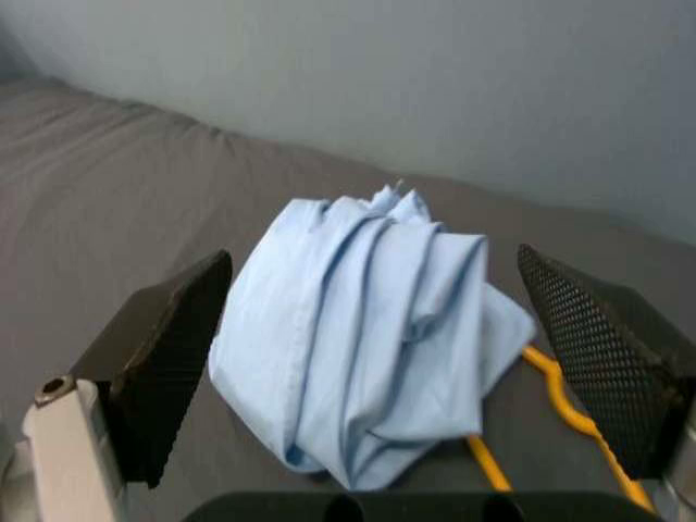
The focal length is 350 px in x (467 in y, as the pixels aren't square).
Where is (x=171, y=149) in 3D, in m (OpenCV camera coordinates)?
(-0.334, -0.161, 0.682)

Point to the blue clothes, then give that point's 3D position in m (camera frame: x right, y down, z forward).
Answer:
[359, 348], at (0.012, 0.050, 0.270)

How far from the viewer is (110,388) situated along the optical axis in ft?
0.23

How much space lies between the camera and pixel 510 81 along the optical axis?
18.00 inches

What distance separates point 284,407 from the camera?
0.928 ft

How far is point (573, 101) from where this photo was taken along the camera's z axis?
1.422ft

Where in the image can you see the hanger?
[486,464]

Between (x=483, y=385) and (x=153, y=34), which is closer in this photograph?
(x=483, y=385)

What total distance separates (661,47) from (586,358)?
437mm

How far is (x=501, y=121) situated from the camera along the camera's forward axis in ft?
1.60

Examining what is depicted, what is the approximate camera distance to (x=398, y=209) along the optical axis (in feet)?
1.25

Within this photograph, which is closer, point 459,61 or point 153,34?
point 459,61

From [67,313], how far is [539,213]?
24.75 inches

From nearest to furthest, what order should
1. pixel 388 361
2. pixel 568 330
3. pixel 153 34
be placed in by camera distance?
pixel 568 330
pixel 388 361
pixel 153 34

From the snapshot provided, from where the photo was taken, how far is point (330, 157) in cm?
63.9

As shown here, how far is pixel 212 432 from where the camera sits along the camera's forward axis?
333 millimetres

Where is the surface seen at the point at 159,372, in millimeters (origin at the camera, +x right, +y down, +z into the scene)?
(-42, 19, 80)

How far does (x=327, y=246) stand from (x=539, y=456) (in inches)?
8.93

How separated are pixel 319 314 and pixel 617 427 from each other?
228 millimetres
